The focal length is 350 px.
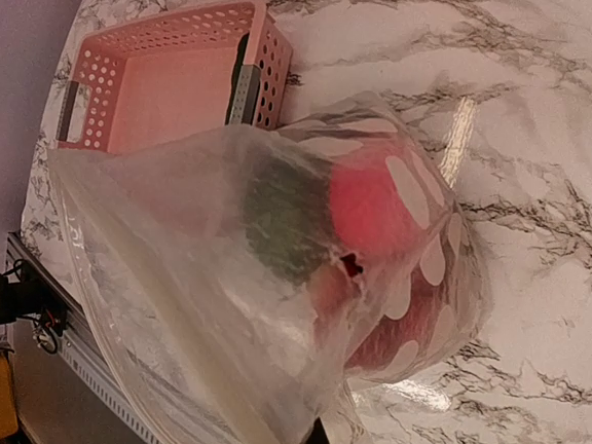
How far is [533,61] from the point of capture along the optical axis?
0.236 metres

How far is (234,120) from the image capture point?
25.4 cm

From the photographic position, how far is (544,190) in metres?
0.238

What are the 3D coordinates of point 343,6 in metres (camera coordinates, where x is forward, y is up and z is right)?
(0.307, 0.213, 0.050)

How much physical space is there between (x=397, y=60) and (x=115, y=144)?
374mm

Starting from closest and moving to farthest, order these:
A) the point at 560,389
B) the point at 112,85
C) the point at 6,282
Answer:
the point at 560,389 → the point at 112,85 → the point at 6,282

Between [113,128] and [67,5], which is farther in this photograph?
[67,5]

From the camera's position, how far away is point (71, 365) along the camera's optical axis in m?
0.503

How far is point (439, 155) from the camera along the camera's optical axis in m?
0.274

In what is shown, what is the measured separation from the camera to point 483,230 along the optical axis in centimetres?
25.9

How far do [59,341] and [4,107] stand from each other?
1.568 feet

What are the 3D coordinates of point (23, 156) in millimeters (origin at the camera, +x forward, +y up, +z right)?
(594, 143, -582)

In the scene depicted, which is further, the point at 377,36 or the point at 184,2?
the point at 184,2

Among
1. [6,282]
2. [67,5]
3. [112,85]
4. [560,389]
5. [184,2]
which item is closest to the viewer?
[560,389]

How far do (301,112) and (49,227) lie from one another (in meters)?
0.501

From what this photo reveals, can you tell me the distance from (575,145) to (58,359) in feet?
2.642

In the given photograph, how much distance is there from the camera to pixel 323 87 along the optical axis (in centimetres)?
31.6

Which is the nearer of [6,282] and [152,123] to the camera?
[152,123]

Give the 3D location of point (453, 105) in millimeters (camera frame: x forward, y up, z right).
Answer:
(268, 98, 133)

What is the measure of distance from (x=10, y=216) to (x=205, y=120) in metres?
0.595

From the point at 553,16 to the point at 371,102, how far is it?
19.7 centimetres

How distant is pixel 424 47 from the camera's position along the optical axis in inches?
10.87

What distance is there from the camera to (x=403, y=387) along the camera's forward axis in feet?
0.929
